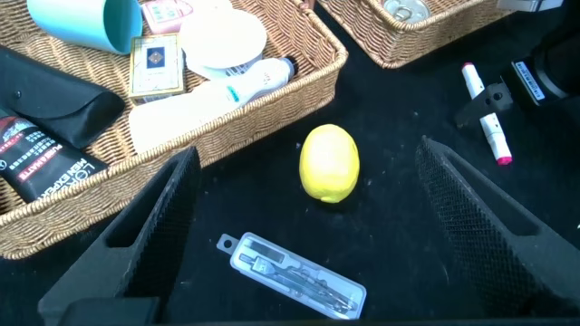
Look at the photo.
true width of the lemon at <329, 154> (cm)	6
